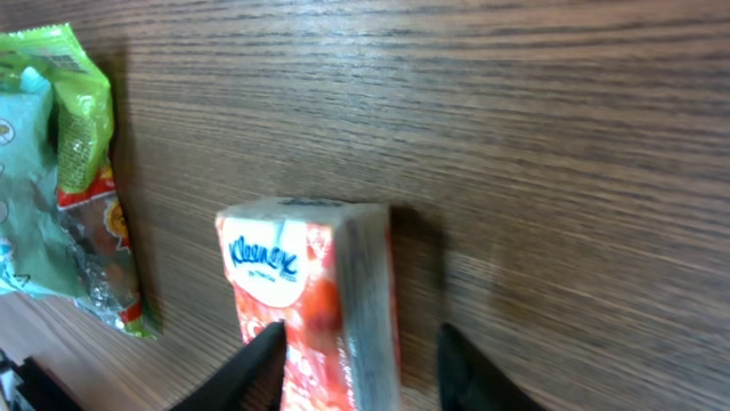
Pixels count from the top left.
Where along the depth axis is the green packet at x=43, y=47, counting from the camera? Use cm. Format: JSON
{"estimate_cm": 16.0}
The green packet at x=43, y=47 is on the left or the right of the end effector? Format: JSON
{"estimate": "left"}
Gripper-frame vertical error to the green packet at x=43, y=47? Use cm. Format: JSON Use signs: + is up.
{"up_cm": 6.7}
